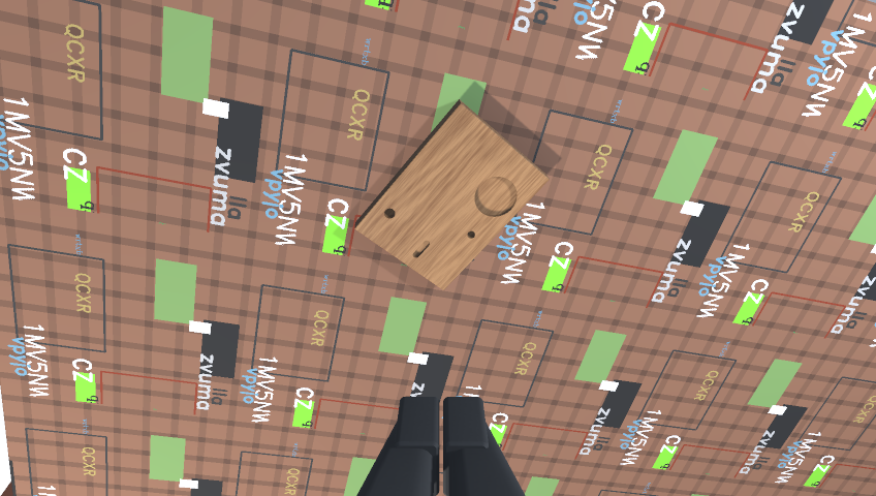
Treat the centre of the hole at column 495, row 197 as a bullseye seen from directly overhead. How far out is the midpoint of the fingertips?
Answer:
11 cm
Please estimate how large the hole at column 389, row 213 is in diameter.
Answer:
1 cm
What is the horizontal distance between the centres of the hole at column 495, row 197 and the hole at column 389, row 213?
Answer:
9 cm
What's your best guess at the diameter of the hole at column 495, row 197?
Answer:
3 cm
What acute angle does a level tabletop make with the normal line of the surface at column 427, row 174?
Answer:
90°
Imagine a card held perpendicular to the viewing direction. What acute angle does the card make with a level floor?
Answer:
27°
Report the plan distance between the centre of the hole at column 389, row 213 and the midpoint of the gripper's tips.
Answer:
10 cm
